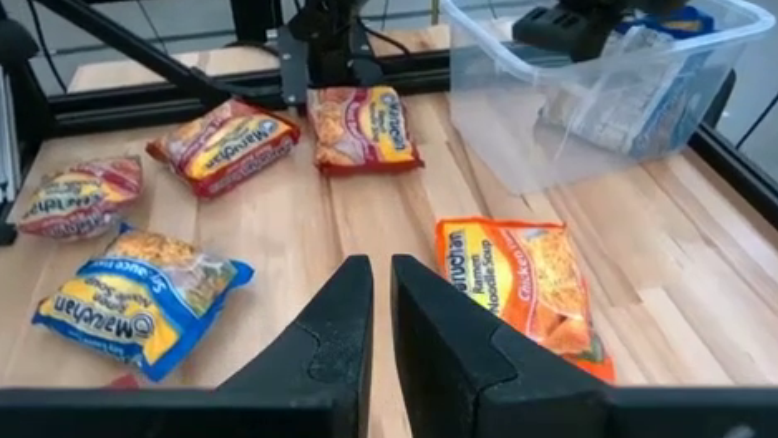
### Working right-to-left across the frame, which of the blue-and-yellow noodle packet located at 136,304 and the orange-and-yellow packet located at 506,259 gets handled last, the orange-and-yellow packet located at 506,259 or the blue-and-yellow noodle packet located at 136,304?
the blue-and-yellow noodle packet

### Suppose this picture is shown in an ordinary, unmirrored preview. Does the blue-and-yellow noodle packet located at 136,304 appear on the left or right side of the orange packet located at 359,118?
left

### Cropping in from just one edge, from which edge, bottom or top, would the orange packet located at 359,118 survive longer than the blue-and-yellow noodle packet located at 136,304?
bottom

### Suppose a depth-based mist overlay is applied to the picture. Which of the blue-and-yellow noodle packet located at 136,304 or the orange packet located at 359,118 would be hidden less by the mist?
the blue-and-yellow noodle packet

### Which side edge of the image is the orange-and-yellow packet located at 506,259 not close to, left or right?
left

### Dragging both straight at the camera, does the blue-and-yellow noodle packet located at 136,304 reach it after the orange packet located at 359,118?
no

